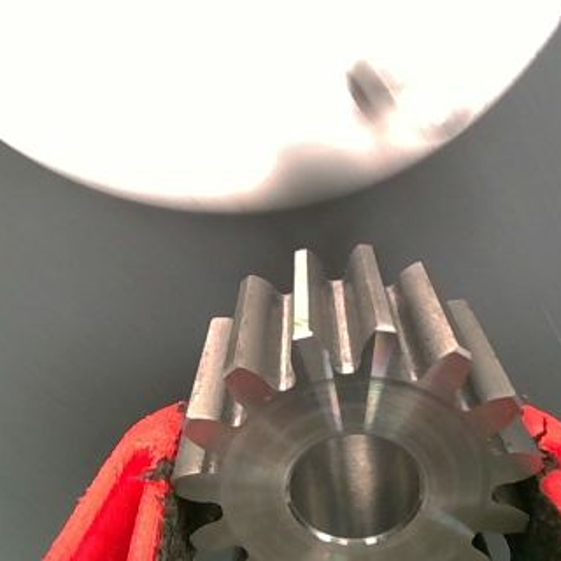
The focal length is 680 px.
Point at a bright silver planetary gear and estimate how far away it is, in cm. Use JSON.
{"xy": [356, 439], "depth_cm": 7.7}
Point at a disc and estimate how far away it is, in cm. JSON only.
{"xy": [267, 53], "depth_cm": 11.5}
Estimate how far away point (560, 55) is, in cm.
12.3
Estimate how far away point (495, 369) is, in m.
0.078
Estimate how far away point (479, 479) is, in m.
0.076
